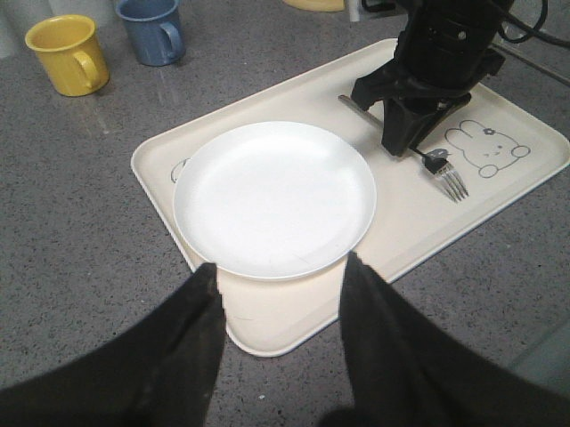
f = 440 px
The round white plate width? Report lengths in centimeters. Format: JSON

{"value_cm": 18.1}

Range to the fork at (440, 168)? Report lengths in centimeters. Format: JSON

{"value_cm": 40.9}

